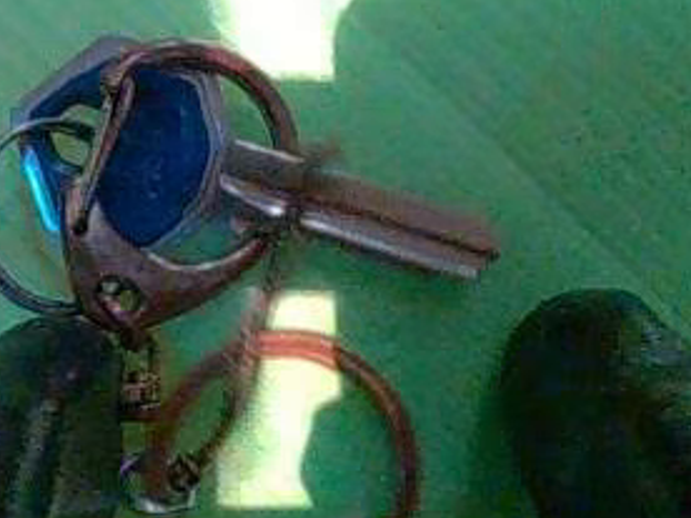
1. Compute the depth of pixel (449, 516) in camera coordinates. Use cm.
11
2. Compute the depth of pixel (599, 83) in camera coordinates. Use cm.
11
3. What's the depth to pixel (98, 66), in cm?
10
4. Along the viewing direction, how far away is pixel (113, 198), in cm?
10
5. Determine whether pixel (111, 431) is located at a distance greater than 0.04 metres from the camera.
Yes
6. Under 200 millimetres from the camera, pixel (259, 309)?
Yes
